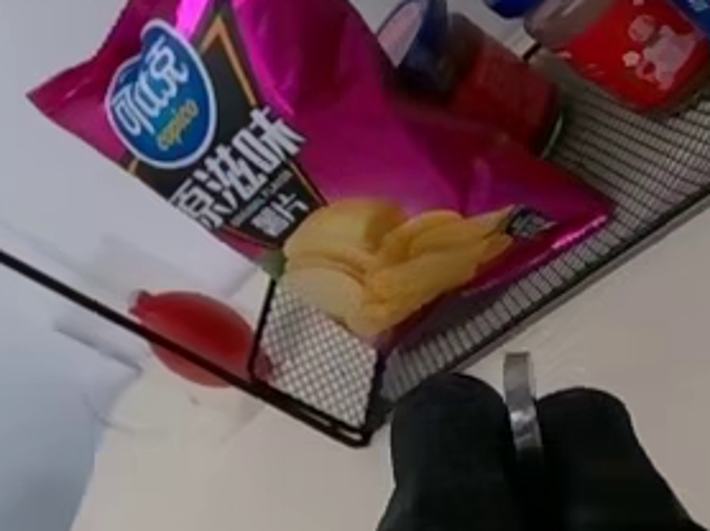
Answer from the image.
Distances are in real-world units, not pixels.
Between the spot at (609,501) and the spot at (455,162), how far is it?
approximately 30.2 centimeters
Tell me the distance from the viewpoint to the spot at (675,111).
approximately 37.3 centimeters
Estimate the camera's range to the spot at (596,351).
approximately 34.3 centimeters
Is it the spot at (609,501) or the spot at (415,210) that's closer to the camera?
the spot at (609,501)
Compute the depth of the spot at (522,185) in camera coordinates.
approximately 37.5 centimeters
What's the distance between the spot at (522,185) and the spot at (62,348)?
approximately 63.3 centimeters
